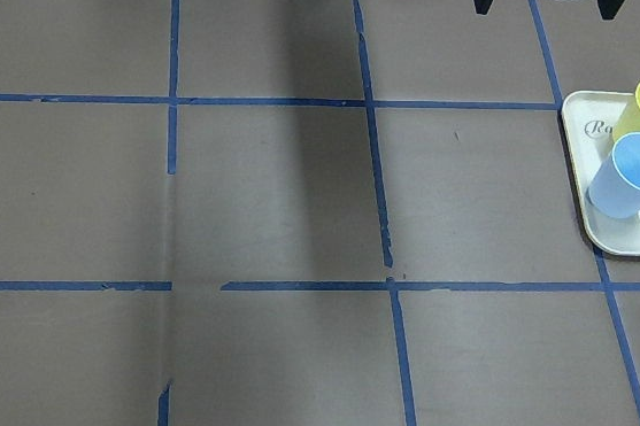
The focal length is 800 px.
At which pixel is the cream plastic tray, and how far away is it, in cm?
(591, 119), 98.1 cm
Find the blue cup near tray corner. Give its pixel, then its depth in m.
(639, 167), 0.905 m
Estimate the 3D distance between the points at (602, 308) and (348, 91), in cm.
37.6
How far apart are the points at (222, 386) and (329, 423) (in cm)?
11.1
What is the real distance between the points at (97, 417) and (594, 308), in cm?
53.5
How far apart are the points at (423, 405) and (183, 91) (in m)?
0.453
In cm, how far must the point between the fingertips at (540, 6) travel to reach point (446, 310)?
38.0
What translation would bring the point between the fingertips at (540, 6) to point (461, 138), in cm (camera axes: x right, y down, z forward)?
4.8, 8.3, 37.2
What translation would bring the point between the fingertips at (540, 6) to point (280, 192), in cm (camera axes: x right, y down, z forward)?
-17.1, 14.6, 32.6
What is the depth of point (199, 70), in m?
0.991
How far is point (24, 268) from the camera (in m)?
0.857
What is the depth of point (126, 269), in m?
0.859
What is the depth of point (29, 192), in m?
0.902
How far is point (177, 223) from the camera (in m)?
0.890
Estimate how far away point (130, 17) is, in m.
1.029
